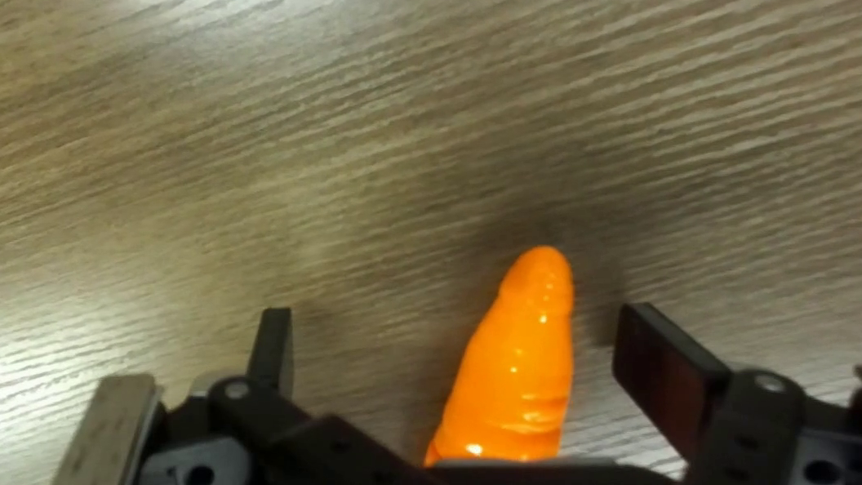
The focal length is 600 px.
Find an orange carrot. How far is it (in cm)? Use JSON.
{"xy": [517, 370], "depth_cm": 15.1}
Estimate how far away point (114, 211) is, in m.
0.18
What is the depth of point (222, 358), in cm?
18.7
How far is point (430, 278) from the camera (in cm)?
17.0
